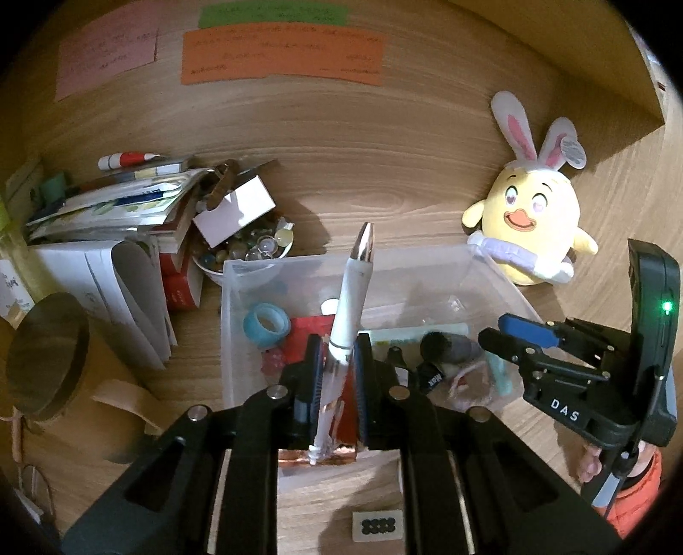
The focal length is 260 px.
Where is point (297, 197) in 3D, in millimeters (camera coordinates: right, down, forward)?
(-53, -94, 303)

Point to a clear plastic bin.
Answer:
[341,261]

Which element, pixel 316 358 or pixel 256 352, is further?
pixel 256 352

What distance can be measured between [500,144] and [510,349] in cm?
32.5

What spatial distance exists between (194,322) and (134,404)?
151mm

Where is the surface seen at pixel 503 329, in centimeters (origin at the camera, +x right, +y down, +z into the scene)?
(14.0, 4.6, 19.4)

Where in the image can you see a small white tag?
(378, 525)

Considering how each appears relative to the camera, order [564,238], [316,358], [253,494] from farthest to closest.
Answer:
[564,238]
[316,358]
[253,494]

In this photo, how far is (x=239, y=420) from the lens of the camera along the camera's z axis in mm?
65

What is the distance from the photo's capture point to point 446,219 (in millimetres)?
390

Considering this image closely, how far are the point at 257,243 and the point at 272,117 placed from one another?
13.5 centimetres

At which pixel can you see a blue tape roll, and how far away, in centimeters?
(267,324), 21.9 centimeters

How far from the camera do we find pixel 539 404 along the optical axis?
0.337ft

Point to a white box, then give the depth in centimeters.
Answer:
[234, 209], 21.4 centimeters

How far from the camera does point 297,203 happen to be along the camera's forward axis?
308 millimetres

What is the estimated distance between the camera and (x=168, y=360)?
0.653 ft

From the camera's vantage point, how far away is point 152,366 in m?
0.181

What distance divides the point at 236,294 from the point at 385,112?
250 millimetres

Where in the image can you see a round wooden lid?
(46, 354)

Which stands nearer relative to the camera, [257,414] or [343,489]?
[257,414]

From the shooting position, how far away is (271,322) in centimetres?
22.0

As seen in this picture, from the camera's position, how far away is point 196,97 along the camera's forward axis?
0.188 meters
